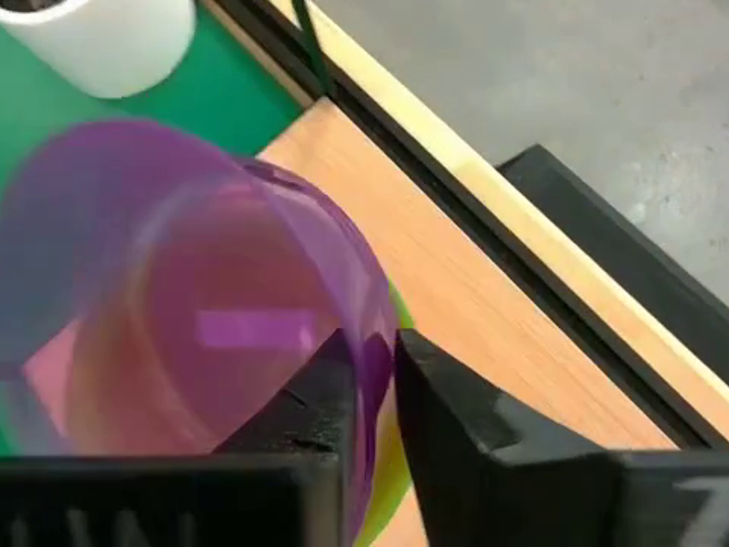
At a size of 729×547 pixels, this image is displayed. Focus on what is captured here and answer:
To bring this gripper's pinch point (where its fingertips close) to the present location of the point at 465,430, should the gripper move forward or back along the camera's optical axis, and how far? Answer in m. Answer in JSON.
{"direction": "back", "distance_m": 0.043}

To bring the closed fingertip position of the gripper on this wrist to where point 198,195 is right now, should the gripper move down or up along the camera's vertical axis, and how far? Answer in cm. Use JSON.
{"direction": "up", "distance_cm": 3.8}

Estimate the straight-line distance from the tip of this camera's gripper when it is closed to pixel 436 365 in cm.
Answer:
2.4

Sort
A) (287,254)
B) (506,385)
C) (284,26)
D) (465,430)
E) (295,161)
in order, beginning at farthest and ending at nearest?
(284,26) > (295,161) > (506,385) > (287,254) > (465,430)

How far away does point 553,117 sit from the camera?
104.3 cm

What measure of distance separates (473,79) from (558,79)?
0.174 m

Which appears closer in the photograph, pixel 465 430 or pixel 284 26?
pixel 465 430

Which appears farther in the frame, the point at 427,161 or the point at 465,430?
the point at 427,161

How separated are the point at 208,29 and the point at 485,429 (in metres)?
0.314

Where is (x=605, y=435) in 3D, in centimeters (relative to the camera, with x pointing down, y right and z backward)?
(6.0, 8.9, -18.8)

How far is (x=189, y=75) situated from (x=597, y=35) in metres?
1.043

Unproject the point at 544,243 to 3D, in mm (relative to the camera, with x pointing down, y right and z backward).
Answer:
(-14, 82, -232)

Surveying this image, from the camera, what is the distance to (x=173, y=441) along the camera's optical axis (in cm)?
12.9

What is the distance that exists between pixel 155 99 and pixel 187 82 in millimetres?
23

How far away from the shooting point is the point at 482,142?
1066mm

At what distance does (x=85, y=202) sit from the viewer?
0.398ft

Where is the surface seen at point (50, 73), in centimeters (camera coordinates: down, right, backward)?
(-13.2, -20.7, -31.2)

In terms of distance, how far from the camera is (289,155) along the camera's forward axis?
22.9 centimetres

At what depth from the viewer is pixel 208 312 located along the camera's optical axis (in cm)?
12.9

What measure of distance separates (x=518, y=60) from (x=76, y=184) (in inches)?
44.57

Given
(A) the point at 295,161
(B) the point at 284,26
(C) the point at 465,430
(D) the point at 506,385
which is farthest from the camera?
(B) the point at 284,26

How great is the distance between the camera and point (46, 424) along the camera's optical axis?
128 millimetres

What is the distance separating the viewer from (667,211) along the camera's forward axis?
3.186 ft

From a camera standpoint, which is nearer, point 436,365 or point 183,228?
point 436,365

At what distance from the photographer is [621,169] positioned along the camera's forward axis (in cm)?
100.0

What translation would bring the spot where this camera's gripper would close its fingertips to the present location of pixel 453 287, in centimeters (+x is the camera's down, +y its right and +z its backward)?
(-1.3, 3.2, -9.8)

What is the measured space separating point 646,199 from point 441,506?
41.89 inches
